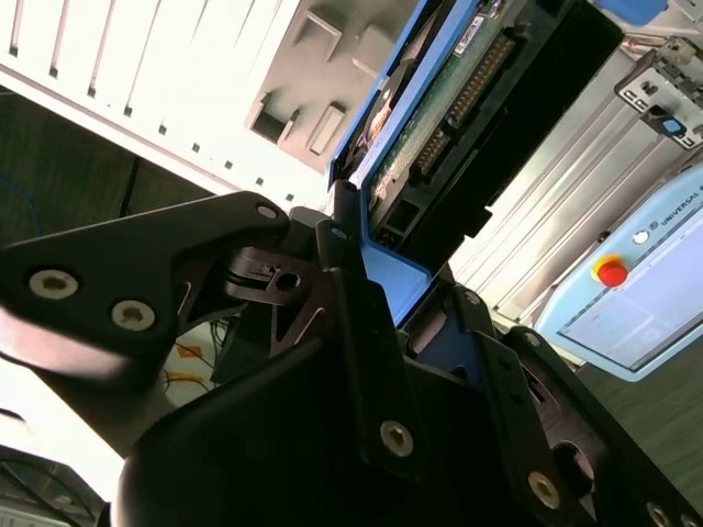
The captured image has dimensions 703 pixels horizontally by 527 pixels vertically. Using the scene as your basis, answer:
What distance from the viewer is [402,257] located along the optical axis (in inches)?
5.18

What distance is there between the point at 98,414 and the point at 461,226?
106 mm

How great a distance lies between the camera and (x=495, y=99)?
0.386ft

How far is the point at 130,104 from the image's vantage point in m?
0.470

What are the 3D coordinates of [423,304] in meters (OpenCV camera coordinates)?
(0.023, 0.014, 0.138)

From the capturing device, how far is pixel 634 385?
5.830 ft

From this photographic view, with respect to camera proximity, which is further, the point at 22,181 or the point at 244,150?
the point at 22,181

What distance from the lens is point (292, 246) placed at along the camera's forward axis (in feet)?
0.374

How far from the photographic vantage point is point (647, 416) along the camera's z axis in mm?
1866

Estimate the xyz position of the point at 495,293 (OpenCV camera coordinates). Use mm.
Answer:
(196, 44, 585)

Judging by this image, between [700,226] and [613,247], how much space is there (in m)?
0.098

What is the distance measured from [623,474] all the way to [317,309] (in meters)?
0.072

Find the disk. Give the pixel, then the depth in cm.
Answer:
(461,99), 12.0 cm

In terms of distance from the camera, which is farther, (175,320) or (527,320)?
(527,320)

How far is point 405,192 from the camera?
131 millimetres

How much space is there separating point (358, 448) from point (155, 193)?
1.477 m

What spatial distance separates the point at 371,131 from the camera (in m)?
0.199

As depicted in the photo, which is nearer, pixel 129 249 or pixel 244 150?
pixel 129 249
